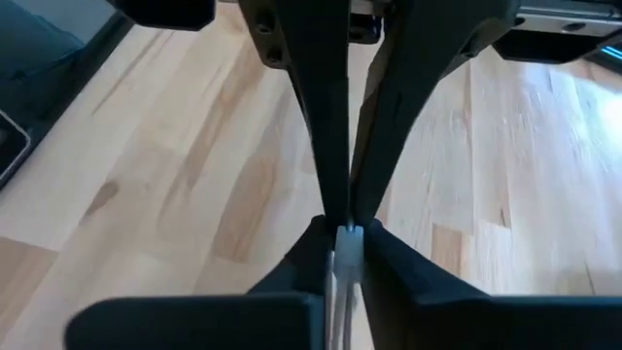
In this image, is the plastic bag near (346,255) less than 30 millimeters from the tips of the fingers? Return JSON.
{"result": true}
